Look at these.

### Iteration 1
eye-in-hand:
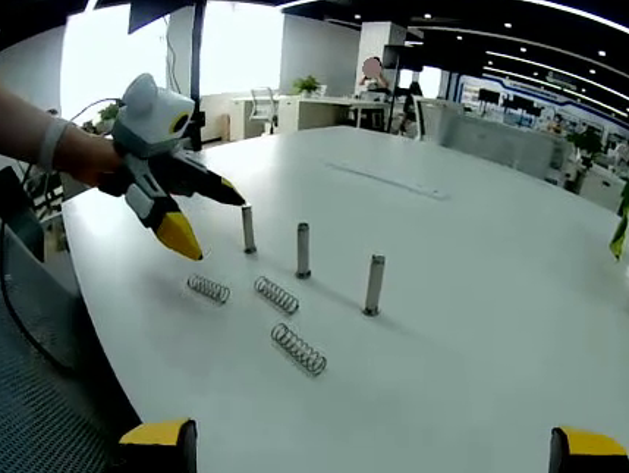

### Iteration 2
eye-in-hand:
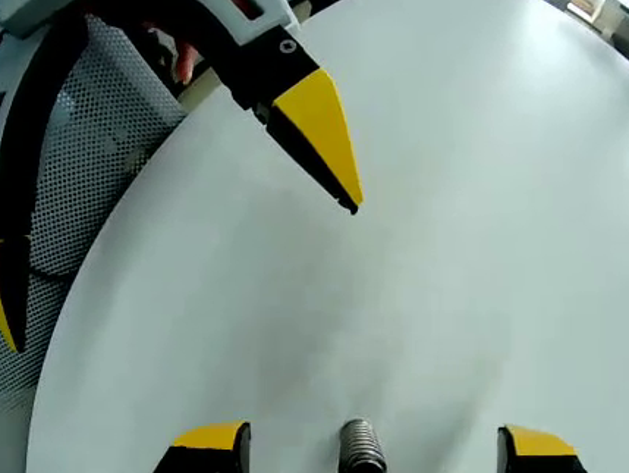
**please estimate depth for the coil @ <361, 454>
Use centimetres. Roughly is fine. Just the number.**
8

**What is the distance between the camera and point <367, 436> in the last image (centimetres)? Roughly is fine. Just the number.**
10

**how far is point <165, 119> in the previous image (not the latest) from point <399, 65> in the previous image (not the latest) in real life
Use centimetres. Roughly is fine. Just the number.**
364

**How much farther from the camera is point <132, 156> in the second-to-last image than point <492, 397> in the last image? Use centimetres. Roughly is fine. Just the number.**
14

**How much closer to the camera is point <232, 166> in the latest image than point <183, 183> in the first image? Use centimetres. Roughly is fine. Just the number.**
14

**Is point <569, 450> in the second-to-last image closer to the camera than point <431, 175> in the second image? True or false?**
true

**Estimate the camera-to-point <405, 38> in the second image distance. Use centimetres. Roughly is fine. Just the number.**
23

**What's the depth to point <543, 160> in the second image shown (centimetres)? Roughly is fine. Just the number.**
18

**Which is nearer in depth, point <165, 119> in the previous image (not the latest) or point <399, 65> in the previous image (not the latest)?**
point <165, 119> in the previous image (not the latest)

